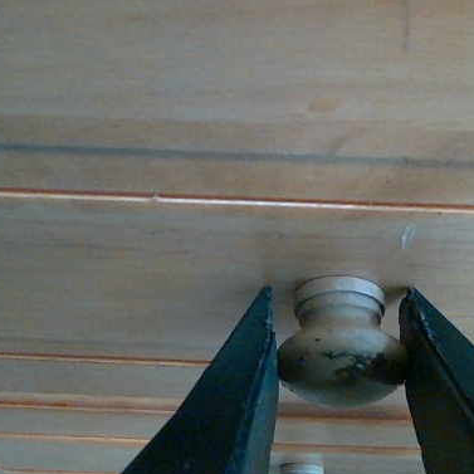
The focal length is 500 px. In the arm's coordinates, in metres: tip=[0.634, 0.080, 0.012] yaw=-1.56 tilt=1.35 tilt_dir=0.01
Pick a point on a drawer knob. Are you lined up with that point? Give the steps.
Drawer knob: pixel (342, 343)
Spot straight below the gripper: (325, 296)
Gap right in the picture ~ 0.002 m
Gap up in the picture ~ -0.014 m
Picture right, in the arm's axes = (cos(yaw), sin(yaw)) = (cos(-1.56), sin(-1.56)) = (0.011, -1.000)
Picture up, in the arm's axes = (-sin(yaw), cos(yaw)) = (1.000, 0.011)
Move = gap right * picture right + gap up * picture up = 0.002 * (0.011, -1.000) + (-0.014) * (1.000, 0.011) = (-0.014, -0.002) m
Target = tip + move = (0.634, 0.080) + (-0.014, -0.002) = (0.620, 0.078) m
Distance to move = sqrt((-0.014)**2 + (-0.002)**2) = 0.014 m
Lined up (within 0.02 m)? 0.014 < 0.02, so yes
